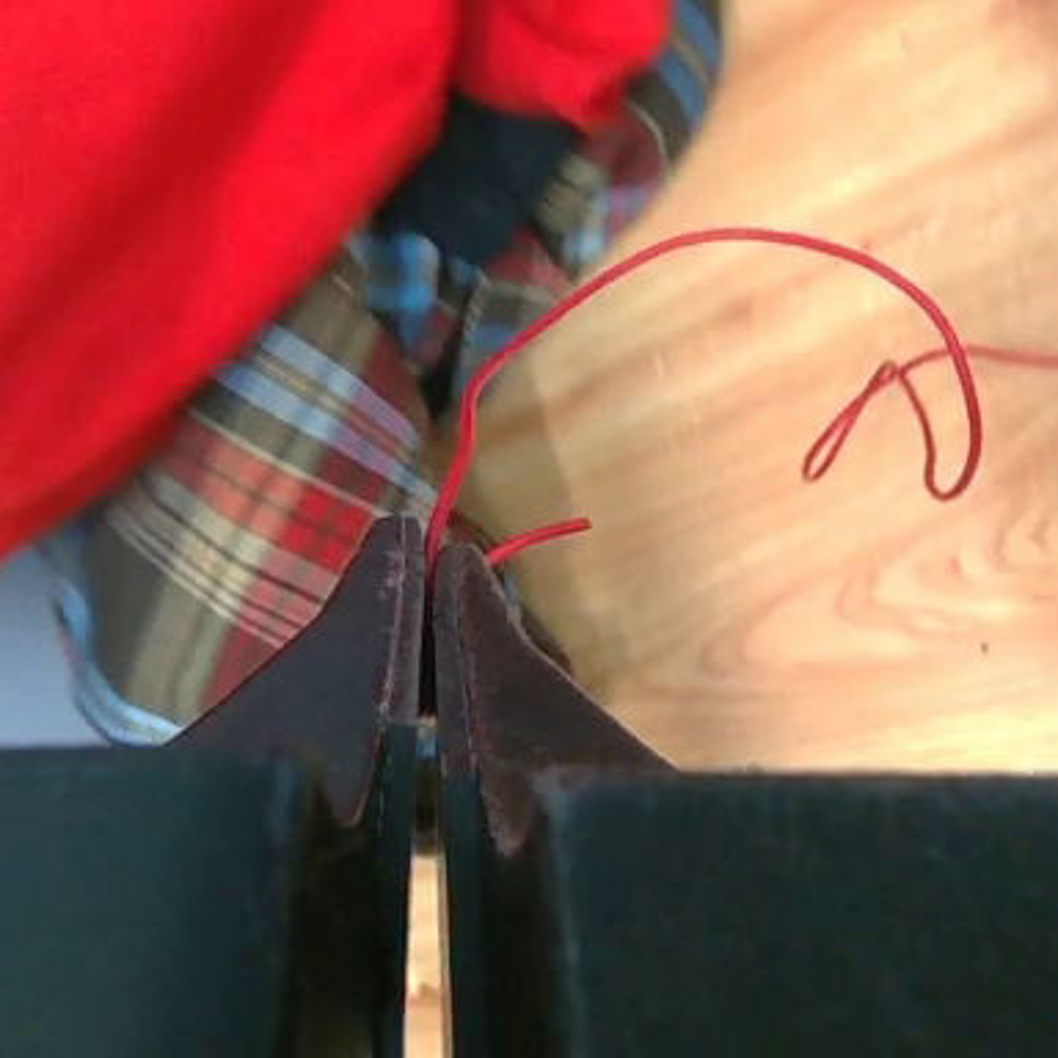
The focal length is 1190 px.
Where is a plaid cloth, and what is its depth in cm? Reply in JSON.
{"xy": [199, 560], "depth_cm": 30.3}
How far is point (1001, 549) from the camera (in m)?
0.278
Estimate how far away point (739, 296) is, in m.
0.321
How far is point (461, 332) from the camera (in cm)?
34.2
